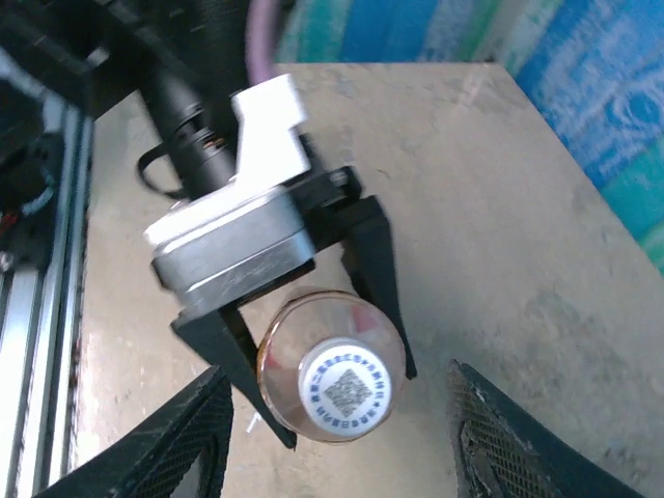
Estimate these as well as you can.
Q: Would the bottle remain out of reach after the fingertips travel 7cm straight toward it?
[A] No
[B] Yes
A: [A]
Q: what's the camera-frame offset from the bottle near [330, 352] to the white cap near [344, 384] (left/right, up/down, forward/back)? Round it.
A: Right by 0cm, down by 1cm, forward by 0cm.
